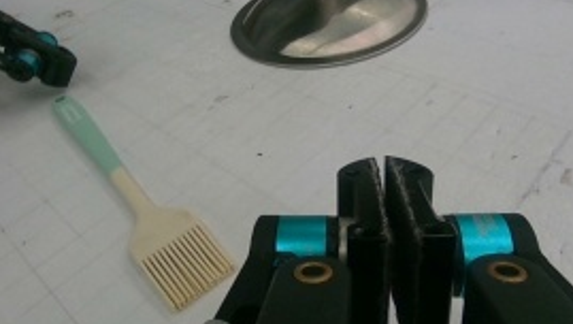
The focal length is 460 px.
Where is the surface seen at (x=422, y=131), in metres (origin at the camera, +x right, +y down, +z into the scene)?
(0.072, -0.016, 0.238)

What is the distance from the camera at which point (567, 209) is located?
0.18m

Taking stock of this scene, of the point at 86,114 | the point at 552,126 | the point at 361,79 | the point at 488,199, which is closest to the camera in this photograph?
the point at 488,199

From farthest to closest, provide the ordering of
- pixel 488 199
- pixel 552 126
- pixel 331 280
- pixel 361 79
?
pixel 361 79 > pixel 552 126 > pixel 488 199 > pixel 331 280

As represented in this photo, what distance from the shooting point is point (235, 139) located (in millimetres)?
263

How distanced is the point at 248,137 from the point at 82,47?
202 mm

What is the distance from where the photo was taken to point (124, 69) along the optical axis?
346mm

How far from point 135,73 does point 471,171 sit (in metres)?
0.24

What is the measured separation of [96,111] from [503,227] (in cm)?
28.5

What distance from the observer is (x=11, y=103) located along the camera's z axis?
0.34 m

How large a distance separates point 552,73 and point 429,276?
23.0 centimetres

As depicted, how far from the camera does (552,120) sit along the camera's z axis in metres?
0.23

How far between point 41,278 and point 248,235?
9.4cm

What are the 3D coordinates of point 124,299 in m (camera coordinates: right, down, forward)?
(-0.067, 0.058, 0.198)

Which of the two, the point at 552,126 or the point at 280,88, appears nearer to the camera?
the point at 552,126

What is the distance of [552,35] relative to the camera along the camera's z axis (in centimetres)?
28.1

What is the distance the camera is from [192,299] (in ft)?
0.63

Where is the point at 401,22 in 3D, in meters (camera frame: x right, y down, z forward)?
(0.080, -0.096, 0.316)

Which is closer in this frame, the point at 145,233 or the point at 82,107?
the point at 145,233

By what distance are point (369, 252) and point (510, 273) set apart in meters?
0.02

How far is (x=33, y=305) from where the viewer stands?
0.21 m

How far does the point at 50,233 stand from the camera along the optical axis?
0.24 meters

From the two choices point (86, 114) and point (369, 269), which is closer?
point (369, 269)
